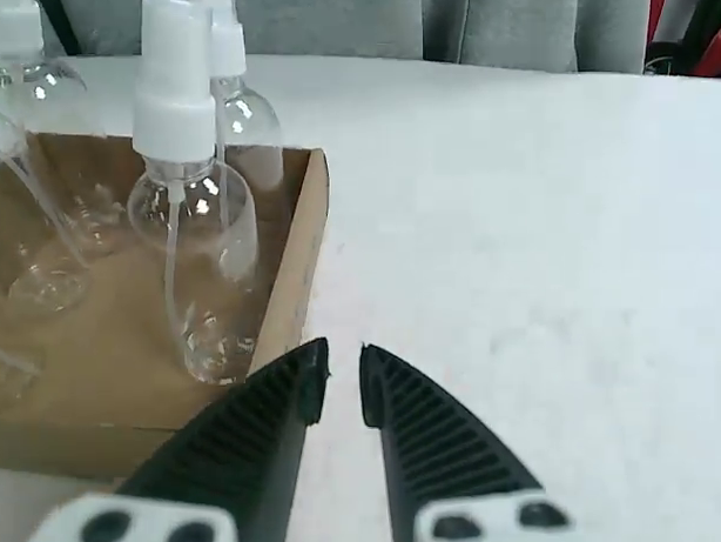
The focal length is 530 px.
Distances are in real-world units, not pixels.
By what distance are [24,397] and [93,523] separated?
19.6cm

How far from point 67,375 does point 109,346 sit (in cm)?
2.1

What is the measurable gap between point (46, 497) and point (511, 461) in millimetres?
194

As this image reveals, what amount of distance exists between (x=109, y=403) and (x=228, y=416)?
15.8 cm

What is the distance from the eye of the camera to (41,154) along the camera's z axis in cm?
23.3

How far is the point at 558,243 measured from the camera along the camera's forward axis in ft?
0.996

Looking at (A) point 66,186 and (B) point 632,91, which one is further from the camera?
(B) point 632,91

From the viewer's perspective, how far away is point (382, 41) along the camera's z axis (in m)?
0.423

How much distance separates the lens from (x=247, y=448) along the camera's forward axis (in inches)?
3.68

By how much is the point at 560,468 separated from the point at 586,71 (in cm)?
36.3

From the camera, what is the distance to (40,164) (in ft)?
0.766

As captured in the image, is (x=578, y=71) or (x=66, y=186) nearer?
(x=66, y=186)

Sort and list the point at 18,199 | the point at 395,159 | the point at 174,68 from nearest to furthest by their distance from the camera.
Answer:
the point at 174,68 → the point at 18,199 → the point at 395,159

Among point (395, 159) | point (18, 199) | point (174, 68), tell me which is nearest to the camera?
point (174, 68)

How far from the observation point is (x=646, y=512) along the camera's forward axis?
0.203 m

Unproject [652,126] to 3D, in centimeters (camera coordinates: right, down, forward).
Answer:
(20.9, -10.3, 38.5)

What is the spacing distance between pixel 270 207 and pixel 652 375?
18.6cm

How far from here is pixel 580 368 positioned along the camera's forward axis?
24.6 centimetres

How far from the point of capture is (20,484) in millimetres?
208

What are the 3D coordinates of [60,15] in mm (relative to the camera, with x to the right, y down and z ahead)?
(-245, -209, 429)

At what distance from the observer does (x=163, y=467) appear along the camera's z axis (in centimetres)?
8.6

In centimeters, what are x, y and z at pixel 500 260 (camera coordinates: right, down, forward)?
(7.7, -0.6, 29.3)
